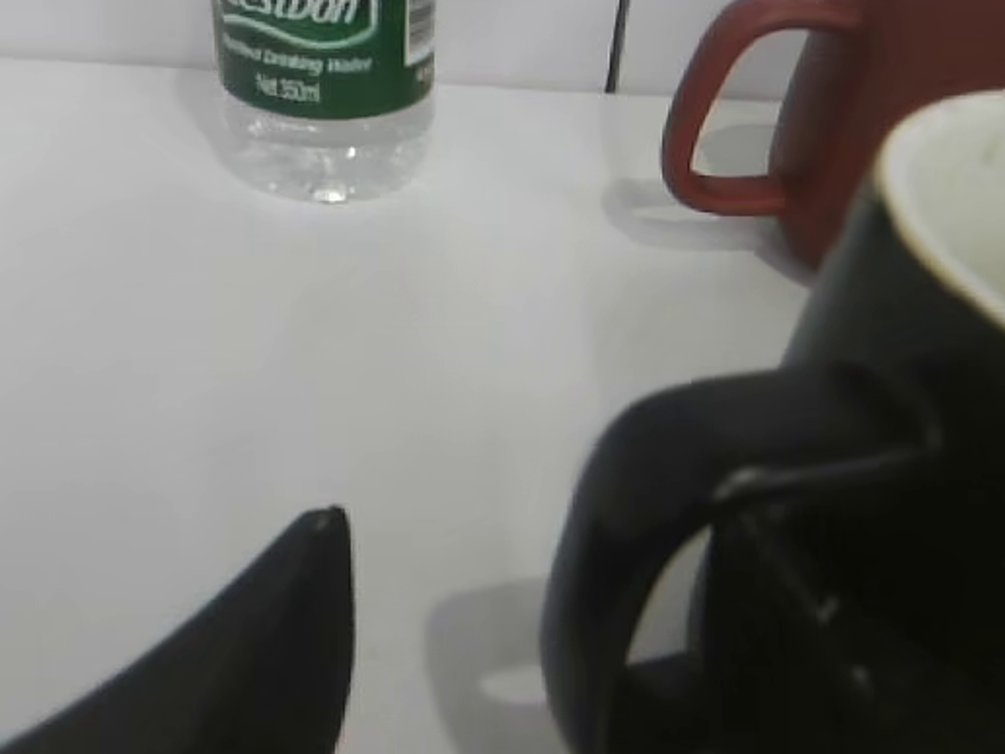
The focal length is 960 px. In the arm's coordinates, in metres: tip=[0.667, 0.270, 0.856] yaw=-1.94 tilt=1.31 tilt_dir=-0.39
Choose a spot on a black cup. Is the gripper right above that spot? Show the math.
Black cup: at (908, 649)
Where the gripper would land: (500, 728)
Offset right in the image ≈ 0.032 m
Offset up in the image ≈ -0.027 m, ignoring height (the point only appears above the landing spot because of the viewpoint)
Image right, in the arm's axes = (cos(yaw), sin(yaw)) = (cos(-1.94), sin(-1.94)) = (-0.361, -0.933)
Image up, in the arm's axes = (-sin(yaw), cos(yaw)) = (0.933, -0.361)
Move = offset right × image right + offset up × image up = 0.032 × (-0.361, -0.933) + (-0.027) × (0.933, -0.361) = (-0.037, -0.020) m
Target = tip + move = (0.667, 0.270) + (-0.037, -0.020) = (0.630, 0.250) m
Distance to move = √((-0.037)² + (-0.020)²) = 0.042 m
Lined up (within 0.02 m)? 0.042 ≥ 0.02, so no
